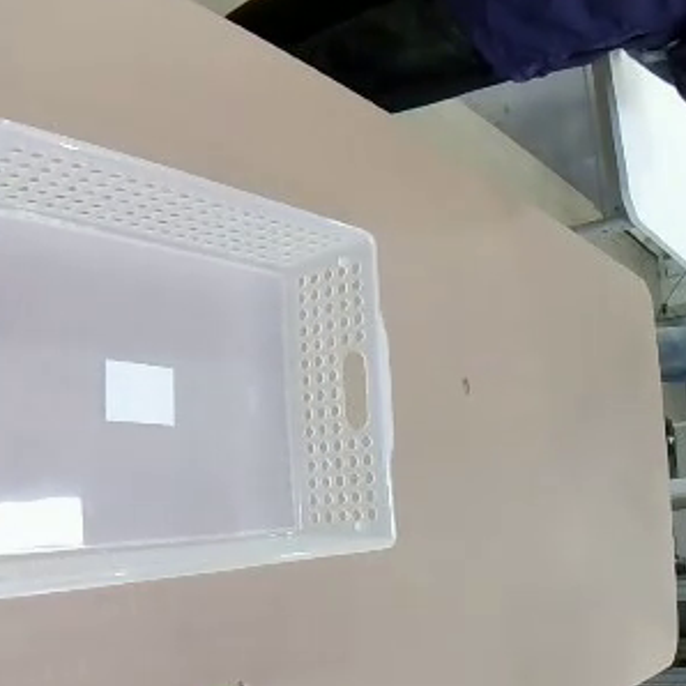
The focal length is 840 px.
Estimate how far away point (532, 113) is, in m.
2.994
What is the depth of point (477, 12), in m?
0.985
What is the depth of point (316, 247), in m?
0.541
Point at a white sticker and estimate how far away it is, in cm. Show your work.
Pixel: (139, 390)
Endpoints: (140, 364), (140, 422)
Apparent span = 422 - 364 = 58 px
Actual span ~ 3.4 cm
Distance from the camera = focal length * actual span / apparent span = 840 * 3.4 / 58 = 49.2 cm
